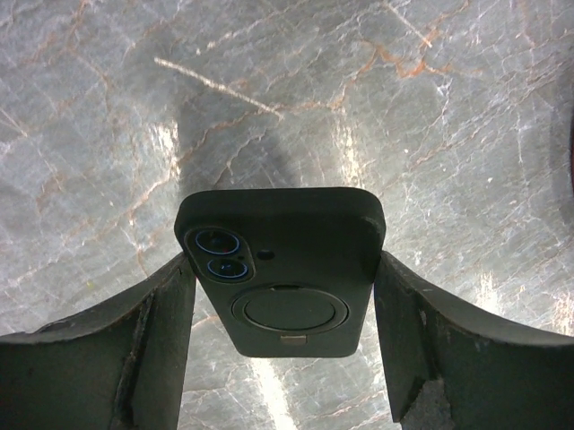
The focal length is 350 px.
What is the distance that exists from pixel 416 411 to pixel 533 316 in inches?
9.18

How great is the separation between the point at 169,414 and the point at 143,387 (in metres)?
0.026

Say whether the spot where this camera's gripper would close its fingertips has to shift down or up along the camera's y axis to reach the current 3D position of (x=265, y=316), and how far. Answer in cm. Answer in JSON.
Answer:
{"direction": "down", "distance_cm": 2.8}

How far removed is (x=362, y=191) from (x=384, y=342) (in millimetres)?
57

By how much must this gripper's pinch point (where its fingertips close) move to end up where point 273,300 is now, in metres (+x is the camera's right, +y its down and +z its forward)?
(-0.006, 0.018, 0.005)

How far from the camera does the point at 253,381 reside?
248mm

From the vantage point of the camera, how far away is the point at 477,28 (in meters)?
0.190

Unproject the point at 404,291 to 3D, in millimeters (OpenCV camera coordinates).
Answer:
(34, 23, 105)

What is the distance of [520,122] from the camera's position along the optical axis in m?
0.213

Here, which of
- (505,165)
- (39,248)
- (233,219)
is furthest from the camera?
(505,165)

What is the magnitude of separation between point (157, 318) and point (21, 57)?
149 mm

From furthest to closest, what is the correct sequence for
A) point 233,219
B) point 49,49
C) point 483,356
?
point 49,49
point 233,219
point 483,356

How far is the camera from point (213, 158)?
191 mm

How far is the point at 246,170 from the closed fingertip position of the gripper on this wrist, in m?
0.069

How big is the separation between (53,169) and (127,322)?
0.459 ft

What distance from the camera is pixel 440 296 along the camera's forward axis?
9.5 centimetres

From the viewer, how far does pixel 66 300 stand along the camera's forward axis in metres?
0.205

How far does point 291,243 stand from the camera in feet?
0.417

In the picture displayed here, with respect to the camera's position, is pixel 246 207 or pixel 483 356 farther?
pixel 246 207

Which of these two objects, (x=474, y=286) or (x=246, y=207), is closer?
(x=246, y=207)

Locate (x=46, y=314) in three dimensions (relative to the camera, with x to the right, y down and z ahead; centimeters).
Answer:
(-14.6, 5.9, 20.6)

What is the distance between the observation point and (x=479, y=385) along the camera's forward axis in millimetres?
65

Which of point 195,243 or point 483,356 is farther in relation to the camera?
point 195,243

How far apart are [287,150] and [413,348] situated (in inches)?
5.04

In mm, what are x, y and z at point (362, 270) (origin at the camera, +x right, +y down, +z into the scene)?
(28, 21, 139)

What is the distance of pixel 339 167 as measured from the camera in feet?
0.670

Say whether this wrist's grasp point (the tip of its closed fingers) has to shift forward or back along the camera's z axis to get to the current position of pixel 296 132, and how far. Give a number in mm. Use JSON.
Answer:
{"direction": "forward", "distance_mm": 44}
